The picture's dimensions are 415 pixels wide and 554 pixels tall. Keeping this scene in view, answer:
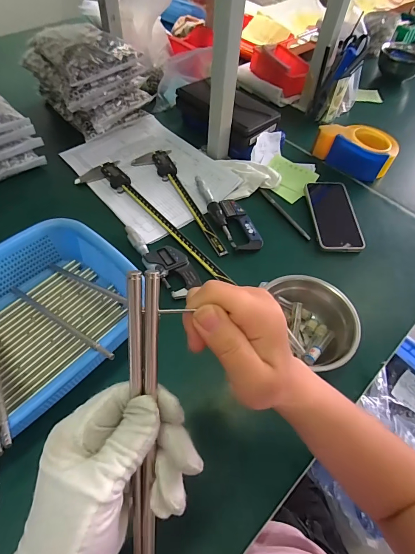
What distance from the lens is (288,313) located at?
1.429 feet

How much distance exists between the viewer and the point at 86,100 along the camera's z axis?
58.2 centimetres

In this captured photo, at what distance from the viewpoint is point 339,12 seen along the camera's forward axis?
0.591 m

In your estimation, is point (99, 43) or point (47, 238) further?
point (99, 43)

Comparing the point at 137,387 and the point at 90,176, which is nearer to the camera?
the point at 137,387

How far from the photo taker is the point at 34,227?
0.437m

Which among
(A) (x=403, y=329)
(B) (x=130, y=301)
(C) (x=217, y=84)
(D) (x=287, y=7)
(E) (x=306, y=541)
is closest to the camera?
(B) (x=130, y=301)

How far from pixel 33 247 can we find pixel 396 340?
506 mm

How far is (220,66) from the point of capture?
1.606ft

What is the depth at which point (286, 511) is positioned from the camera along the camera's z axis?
43.3cm

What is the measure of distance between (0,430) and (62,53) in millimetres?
592

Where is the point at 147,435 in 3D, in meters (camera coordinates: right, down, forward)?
(-0.034, 0.089, 0.183)

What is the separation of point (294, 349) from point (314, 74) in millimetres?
579

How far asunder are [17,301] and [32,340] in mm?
66

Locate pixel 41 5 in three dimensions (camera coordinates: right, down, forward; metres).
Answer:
(-0.655, -1.073, 1.293)

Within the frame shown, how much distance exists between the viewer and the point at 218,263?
1.636 ft

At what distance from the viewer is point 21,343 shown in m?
0.412

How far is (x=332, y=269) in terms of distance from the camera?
0.503m

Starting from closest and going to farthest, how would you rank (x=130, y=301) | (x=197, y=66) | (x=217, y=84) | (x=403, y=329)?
(x=130, y=301), (x=403, y=329), (x=217, y=84), (x=197, y=66)

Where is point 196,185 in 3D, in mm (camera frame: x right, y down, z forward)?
(-19, -164, 583)

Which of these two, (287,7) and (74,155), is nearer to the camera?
(74,155)

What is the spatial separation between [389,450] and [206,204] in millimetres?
422

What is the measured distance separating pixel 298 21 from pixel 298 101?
508mm
